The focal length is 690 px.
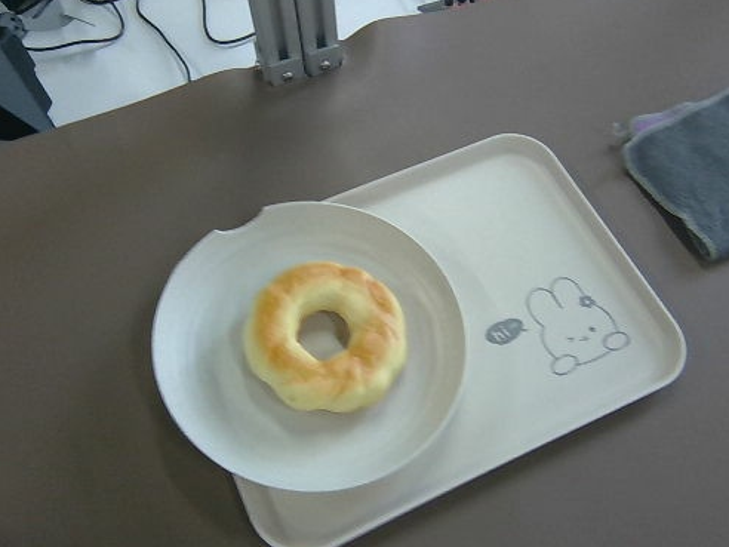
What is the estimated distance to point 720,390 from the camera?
1.437 feet

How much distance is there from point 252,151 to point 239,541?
0.271 meters

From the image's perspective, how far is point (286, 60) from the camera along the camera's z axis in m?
0.556

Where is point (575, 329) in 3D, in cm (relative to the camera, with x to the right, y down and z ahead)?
(14.0, 3.7, 45.3)

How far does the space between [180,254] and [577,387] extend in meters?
0.275

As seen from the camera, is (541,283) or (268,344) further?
(541,283)

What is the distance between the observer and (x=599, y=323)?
45.6cm

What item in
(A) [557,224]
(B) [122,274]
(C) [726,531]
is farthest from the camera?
(A) [557,224]

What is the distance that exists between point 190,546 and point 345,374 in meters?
0.131

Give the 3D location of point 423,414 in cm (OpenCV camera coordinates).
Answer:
(3.6, 8.6, 41.6)

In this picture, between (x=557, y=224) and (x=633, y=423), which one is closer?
(x=633, y=423)

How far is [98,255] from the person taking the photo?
465 millimetres

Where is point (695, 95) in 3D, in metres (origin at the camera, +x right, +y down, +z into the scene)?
(0.264, -0.142, 0.550)

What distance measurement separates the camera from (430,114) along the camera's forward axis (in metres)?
0.534

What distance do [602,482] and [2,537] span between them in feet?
1.149

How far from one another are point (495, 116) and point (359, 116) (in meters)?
0.105

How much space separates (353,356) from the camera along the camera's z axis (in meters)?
0.415

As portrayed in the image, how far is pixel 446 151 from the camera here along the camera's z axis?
0.519 meters

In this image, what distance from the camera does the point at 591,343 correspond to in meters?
0.450

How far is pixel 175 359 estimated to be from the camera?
0.412 metres

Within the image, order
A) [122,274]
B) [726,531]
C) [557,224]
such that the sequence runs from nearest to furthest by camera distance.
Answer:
[726,531] < [122,274] < [557,224]

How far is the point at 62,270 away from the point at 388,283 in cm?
21.6

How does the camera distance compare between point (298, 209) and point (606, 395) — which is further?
point (298, 209)
